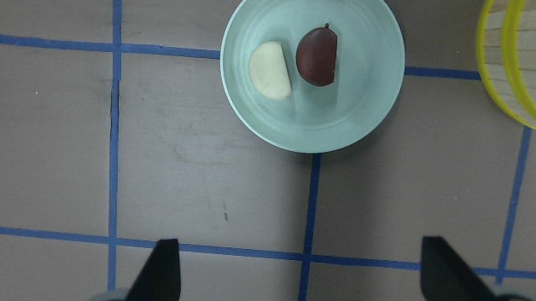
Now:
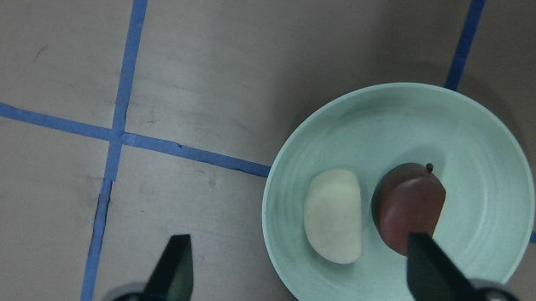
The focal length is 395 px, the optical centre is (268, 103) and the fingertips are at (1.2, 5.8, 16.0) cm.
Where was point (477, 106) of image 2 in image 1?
out of view
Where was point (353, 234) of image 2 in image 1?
[282, 77]
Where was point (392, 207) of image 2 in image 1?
[304, 53]
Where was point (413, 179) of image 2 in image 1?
[314, 31]
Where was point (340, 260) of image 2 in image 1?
[277, 97]
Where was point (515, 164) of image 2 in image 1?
[386, 15]
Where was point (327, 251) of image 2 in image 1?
[267, 92]
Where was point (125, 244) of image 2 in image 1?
[135, 125]
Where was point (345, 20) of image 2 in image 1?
out of view
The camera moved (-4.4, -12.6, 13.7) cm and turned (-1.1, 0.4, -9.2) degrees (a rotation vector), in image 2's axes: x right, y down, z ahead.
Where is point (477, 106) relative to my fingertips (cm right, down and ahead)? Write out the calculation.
In image 1: out of view, so can't triangulate
Estimated depth ≈ 27.5 cm
Right of the camera = (x − centre x) × depth ÷ focal length = (477 − 268) × 27.5 ÷ 395 = 14.6 cm
Down from the camera = (y − centre y) × depth ÷ focal length = (106 − 103) × 27.5 ÷ 395 = 0.2 cm
From the fingertips = (right, down, depth) − fingertips = (14.6, 0.2, 27.5) − (1.2, 5.8, 16.0) = (13.4, -5.6, 11.5) cm
Would the fingertips close on that exact spot? no
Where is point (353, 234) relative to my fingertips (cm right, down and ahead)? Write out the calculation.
In image 1: (282, 77)
Lens distortion: small
Without the rotation = (282, 77) rotated by (1.1, -0.4, 9.2) degrees = (284, 72)
Shift in y = 72 − 234 = -162 px
Pixels from centre = 72 − 103 = -31 px
Depth = (focal length × move down − pixels from centre × move ahead) ÷ shift = (395 × (-12.6) − (-31) × 13.7) ÷ (-162) = (-4977 − (-424.7)) ÷ (-162) = -4552.3 ÷ (-162) = 28.1 cm
Right of the camera = (x − centre x) × depth ÷ focal length = (353 − 268) × 28.1 ÷ 395 = 6.0 cm
Down from the camera = (y − centre y) × depth ÷ focal length = (234 − 103) × 28.1 ÷ 395 = 9.3 cm
From the fingertips = (right, down, depth) − fingertips = (6.0, 9.3, 28.1) − (1.2, 5.8, 16.0) = (4.8, 3.5, 12.1) cm
Would the fingertips close on that exact spot? no
